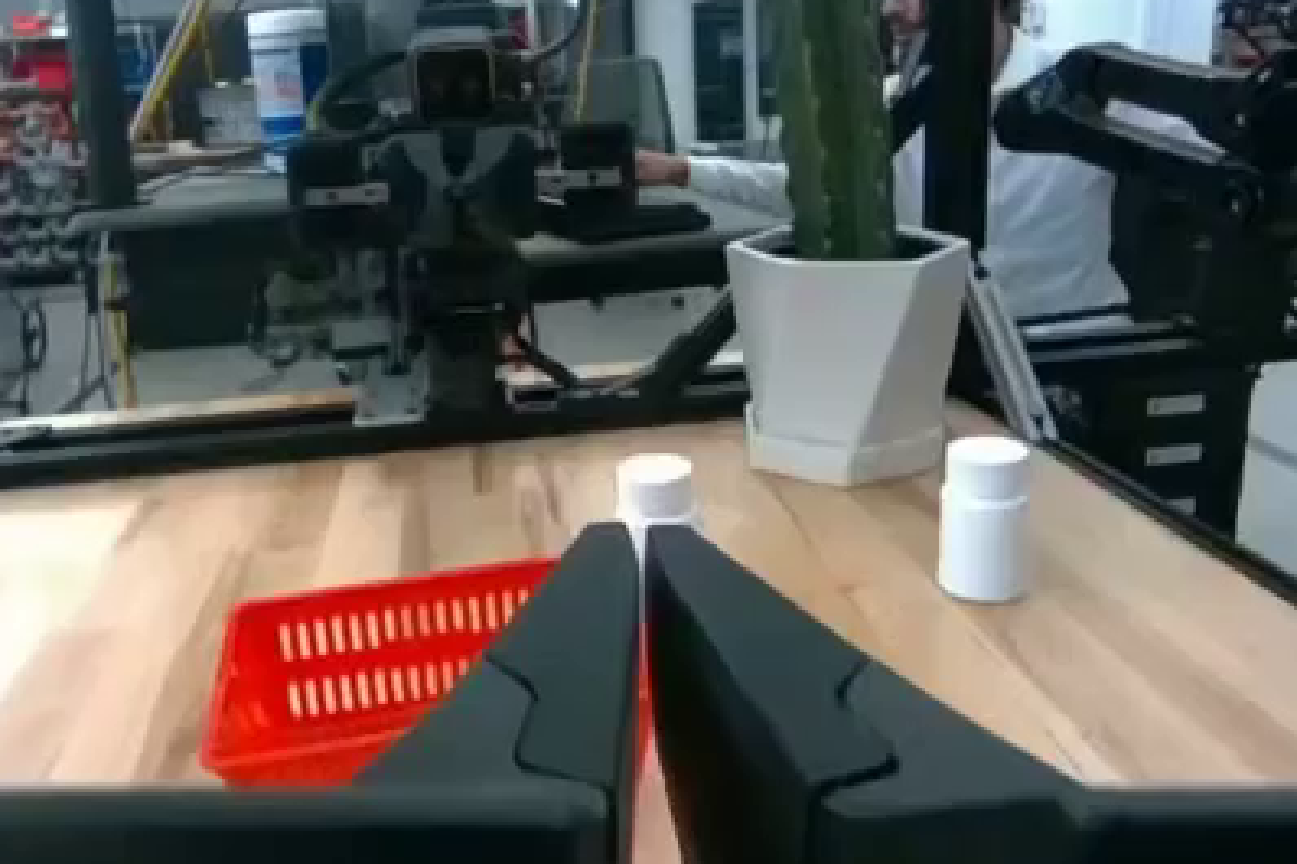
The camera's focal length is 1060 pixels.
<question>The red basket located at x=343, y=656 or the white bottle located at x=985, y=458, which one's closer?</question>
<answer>The red basket.</answer>
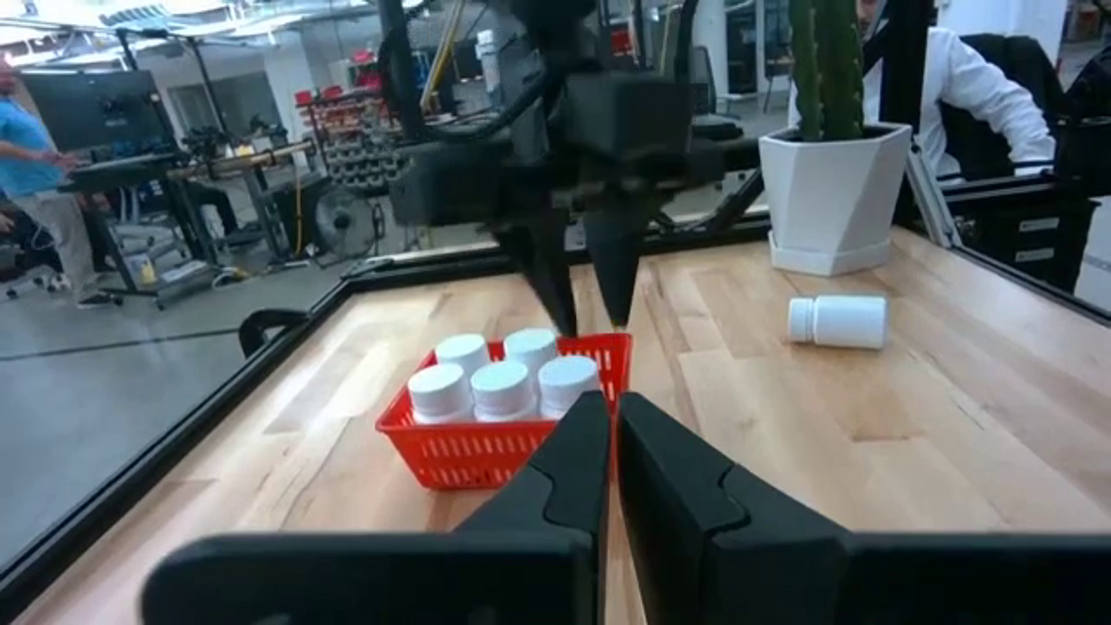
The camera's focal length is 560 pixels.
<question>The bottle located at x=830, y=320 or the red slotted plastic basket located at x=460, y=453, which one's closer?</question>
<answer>The red slotted plastic basket.</answer>
